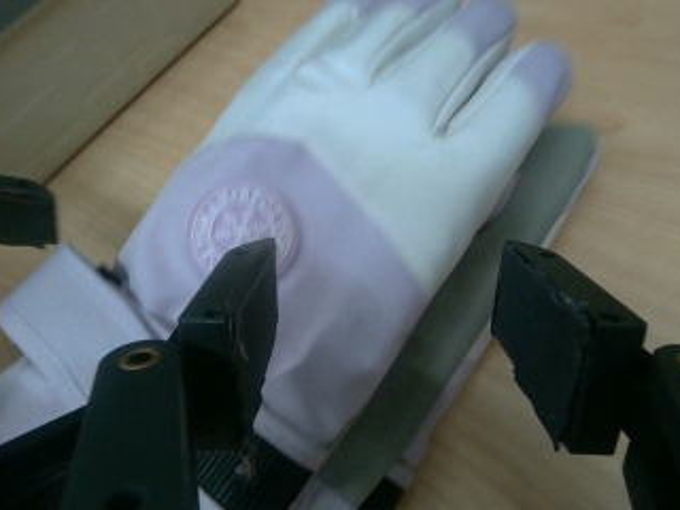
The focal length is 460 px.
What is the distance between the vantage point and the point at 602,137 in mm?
189

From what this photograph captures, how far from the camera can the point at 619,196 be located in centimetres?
17.4

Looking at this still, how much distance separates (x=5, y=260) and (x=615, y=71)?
0.322 m

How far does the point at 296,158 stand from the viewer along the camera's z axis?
13.3 centimetres

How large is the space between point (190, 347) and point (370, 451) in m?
0.083

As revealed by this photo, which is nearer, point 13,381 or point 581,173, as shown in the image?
point 13,381

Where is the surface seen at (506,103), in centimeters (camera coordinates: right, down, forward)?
(4.9, -4.5, 13.6)

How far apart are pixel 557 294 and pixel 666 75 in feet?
0.584

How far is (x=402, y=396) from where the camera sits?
0.143 metres

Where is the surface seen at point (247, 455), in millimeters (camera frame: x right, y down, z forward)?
(-17, 38, 87)

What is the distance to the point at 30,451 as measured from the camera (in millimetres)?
61

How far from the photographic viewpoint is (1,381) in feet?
0.405

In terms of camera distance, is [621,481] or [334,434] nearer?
[334,434]

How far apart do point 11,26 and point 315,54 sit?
0.174m

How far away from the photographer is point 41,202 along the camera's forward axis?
162 millimetres

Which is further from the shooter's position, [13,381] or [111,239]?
[111,239]

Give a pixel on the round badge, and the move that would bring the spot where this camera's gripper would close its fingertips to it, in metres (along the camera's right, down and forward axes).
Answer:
[243, 226], offset (-0.035, -0.014, 0.011)

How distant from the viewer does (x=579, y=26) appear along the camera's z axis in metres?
0.224
